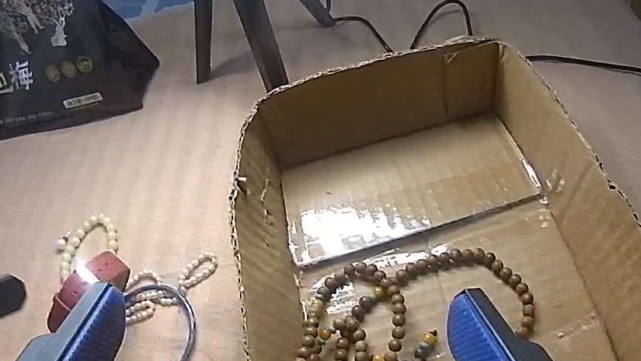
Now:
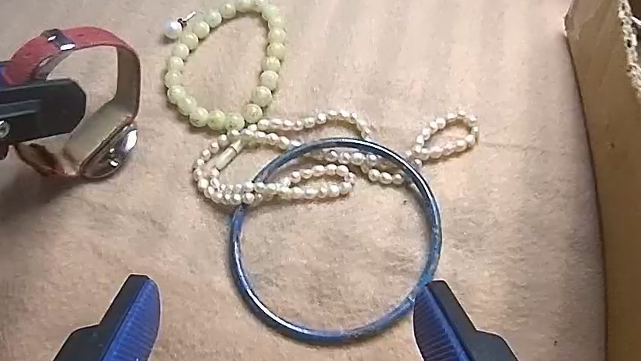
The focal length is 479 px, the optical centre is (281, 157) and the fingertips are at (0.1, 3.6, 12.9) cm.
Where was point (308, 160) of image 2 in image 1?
[132, 301]
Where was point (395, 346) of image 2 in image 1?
out of view
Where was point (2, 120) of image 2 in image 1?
out of view
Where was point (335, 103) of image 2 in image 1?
[142, 266]
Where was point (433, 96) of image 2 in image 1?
[193, 247]
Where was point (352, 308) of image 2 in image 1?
out of view
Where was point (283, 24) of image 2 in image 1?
[114, 227]
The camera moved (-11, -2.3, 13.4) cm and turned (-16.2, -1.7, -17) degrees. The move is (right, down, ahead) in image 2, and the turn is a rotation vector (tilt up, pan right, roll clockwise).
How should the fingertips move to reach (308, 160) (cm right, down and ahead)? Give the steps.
In image 1: (132, 301)
Lens distortion: too large to triangulate
Depth by eye ≈ 17.1 cm
Right of the camera = (x - centre x) · depth / focal length = (308 - 281) · 17.1 / 479 = 1.0 cm
Down from the camera = (y - centre y) · depth / focal length = (160 - 157) · 17.1 / 479 = 0.1 cm
From the fingertips = (right, down, depth) - fingertips = (1.0, 0.1, 17.1) - (0.1, 3.6, 12.9) = (0.9, -3.5, 4.2) cm
Between the fingers? no
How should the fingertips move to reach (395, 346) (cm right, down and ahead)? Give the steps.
In image 1: out of view, so can't triangulate
Depth by eye ≈ 13.7 cm
Right of the camera ≈ 3.5 cm
Down from the camera ≈ 5.9 cm
From the fingertips = (right, down, depth) - fingertips = (3.5, 5.9, 13.7) - (0.1, 3.6, 12.9) = (3.4, 2.3, 0.8) cm
Between the fingers? no
